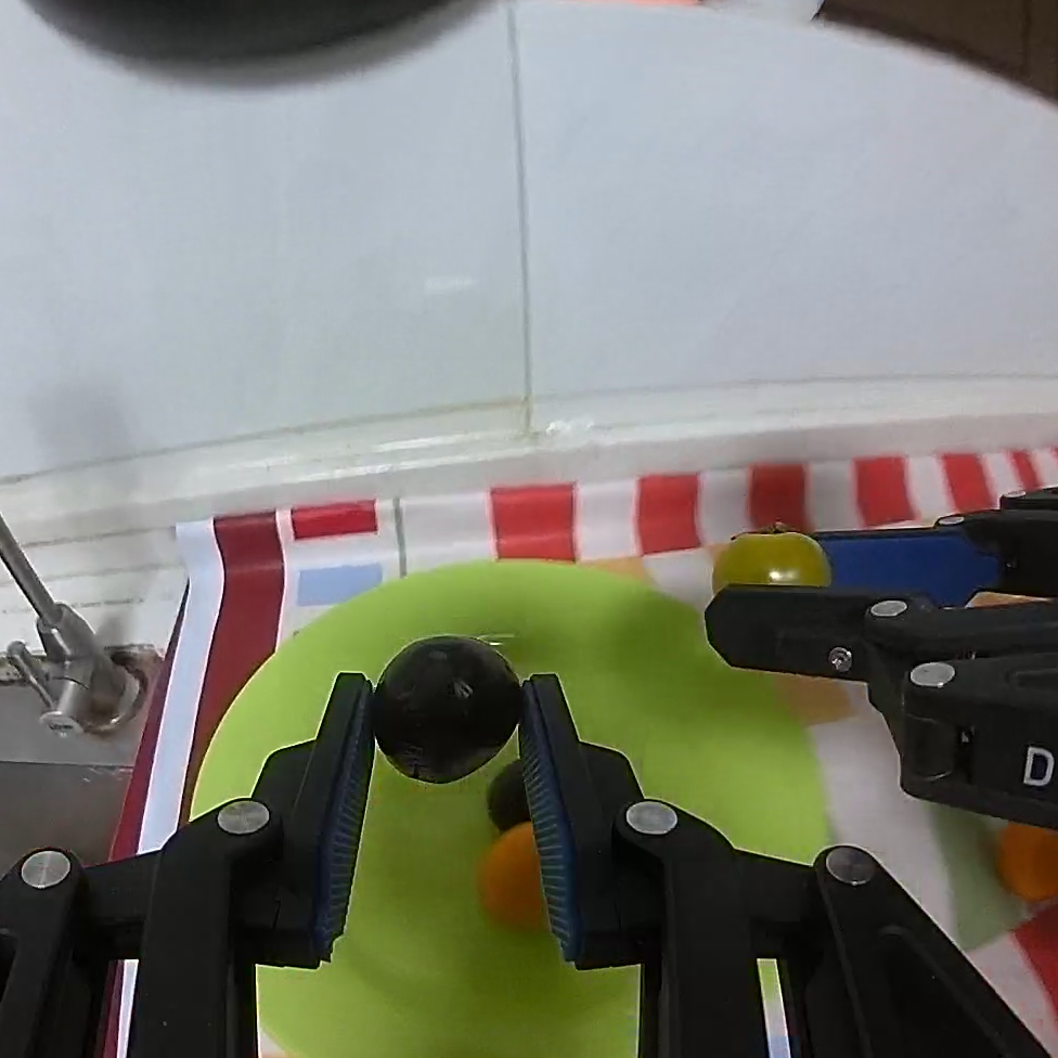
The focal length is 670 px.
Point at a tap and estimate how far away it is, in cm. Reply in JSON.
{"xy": [82, 685], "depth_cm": 25.3}
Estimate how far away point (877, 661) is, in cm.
9.7
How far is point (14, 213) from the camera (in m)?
0.22
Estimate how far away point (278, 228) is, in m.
0.24
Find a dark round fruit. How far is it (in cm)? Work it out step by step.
Position in the image: (443, 709)
Edge pixels: (391, 760), (498, 653)
Size in pixels = √((498 − 391)² + (760 − 653)²) = 151 px
Physical size ≈ 2.7 cm
Distance from the camera = focal length × physical size / size in pixels = 670 × 2.7 / 151 = 12.0 cm
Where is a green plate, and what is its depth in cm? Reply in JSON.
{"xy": [438, 1013], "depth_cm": 16.1}
